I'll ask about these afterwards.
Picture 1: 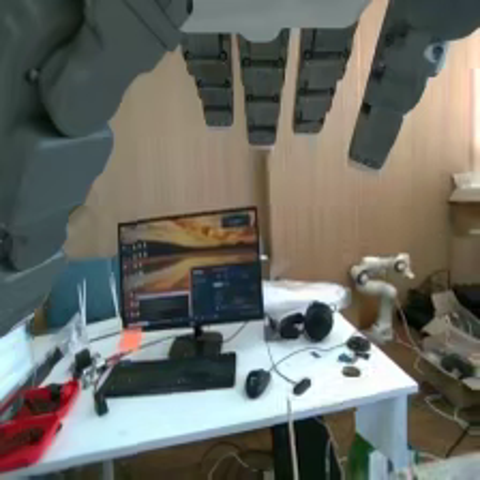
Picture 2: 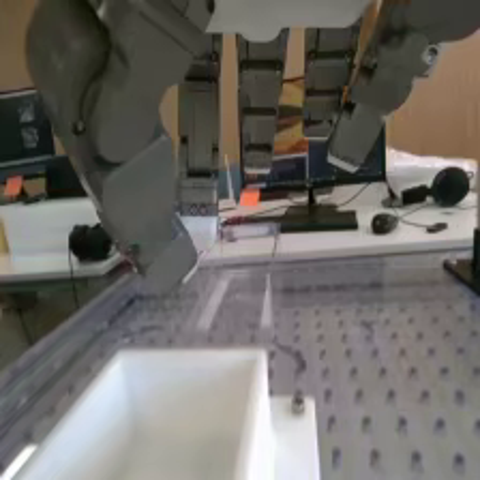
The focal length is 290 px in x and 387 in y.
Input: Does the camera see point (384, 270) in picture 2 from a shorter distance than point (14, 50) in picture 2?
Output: yep
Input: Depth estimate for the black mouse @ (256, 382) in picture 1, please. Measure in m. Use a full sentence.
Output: Measured from the camera, the black mouse @ (256, 382) in picture 1 is 0.849 meters away.
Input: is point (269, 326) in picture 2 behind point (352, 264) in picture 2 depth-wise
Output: nope
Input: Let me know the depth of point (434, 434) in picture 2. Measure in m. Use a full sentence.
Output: In camera coordinates, point (434, 434) in picture 2 has a depth of 0.195 meters.
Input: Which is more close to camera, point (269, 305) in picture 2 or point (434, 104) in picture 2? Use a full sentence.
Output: Measured from the camera, the closer of point (269, 305) in picture 2 and point (434, 104) in picture 2 is point (269, 305) in picture 2.
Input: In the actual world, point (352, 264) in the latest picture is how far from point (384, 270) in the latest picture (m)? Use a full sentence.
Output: Point (384, 270) in the latest picture lies at a distance from point (352, 264) in the latest picture of about 0.051 meters.
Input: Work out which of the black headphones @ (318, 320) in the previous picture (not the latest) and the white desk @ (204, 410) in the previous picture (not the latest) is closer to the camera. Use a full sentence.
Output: Depth-wise, of the black headphones @ (318, 320) in the previous picture (not the latest) and the white desk @ (204, 410) in the previous picture (not the latest), the nearer is the white desk.
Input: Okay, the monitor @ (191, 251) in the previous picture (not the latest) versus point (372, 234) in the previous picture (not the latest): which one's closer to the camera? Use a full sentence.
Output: Comparing the monitor @ (191, 251) in the previous picture (not the latest) with point (372, 234) in the previous picture (not the latest), the nearer to the camera is the monitor @ (191, 251) in the previous picture (not the latest).
